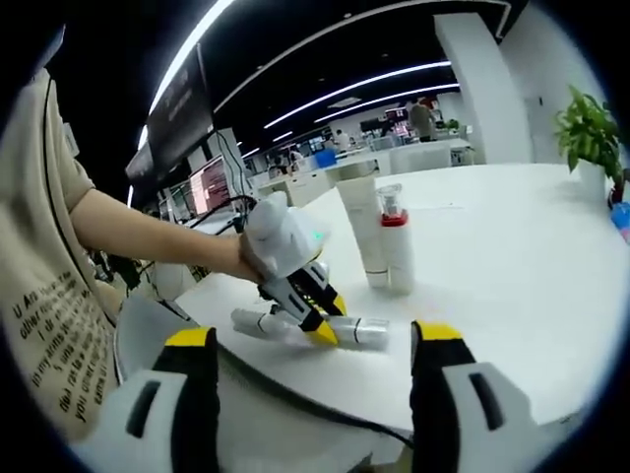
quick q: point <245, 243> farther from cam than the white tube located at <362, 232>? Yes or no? No.
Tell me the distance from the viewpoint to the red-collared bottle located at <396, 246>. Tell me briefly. From the viewpoint of this photo, the red-collared bottle located at <396, 246> is 27.2 cm away.
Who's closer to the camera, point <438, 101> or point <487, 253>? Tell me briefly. Of point <438, 101> and point <487, 253>, nearest the camera position is point <487, 253>.
